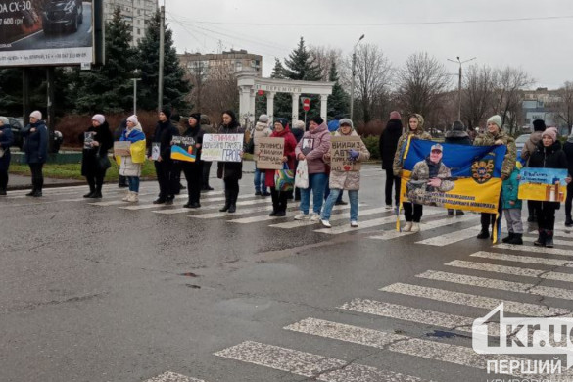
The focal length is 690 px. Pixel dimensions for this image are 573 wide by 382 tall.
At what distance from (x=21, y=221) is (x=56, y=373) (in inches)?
318

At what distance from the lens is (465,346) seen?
5.61 meters

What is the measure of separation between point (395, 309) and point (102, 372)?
3062mm

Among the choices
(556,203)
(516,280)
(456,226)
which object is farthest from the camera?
(456,226)

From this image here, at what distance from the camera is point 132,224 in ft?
39.9

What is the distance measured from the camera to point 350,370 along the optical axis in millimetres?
4954

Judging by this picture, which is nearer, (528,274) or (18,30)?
(528,274)

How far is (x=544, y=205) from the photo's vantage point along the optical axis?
35.4 feet

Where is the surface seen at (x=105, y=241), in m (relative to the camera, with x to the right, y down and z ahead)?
(-2.73, 0.76, 10.38)

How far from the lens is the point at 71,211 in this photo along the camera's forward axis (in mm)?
13839

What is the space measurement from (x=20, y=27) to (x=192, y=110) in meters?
25.5

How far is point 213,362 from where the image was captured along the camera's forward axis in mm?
5071

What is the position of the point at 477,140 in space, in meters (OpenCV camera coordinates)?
(3.29, -0.87, 11.77)

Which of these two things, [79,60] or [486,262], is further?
[79,60]

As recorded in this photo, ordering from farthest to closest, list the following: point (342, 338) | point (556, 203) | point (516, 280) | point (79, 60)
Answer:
point (79, 60), point (556, 203), point (516, 280), point (342, 338)

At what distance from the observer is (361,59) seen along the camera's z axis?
69316mm

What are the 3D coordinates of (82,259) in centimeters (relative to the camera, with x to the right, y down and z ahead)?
(-266, 89, 899)

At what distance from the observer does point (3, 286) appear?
24.2 feet

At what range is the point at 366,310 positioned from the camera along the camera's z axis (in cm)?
666

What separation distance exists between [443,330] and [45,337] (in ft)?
11.1

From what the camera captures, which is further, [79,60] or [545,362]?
[79,60]

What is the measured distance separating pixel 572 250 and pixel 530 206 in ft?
10.8

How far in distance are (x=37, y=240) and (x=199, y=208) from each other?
4.88m
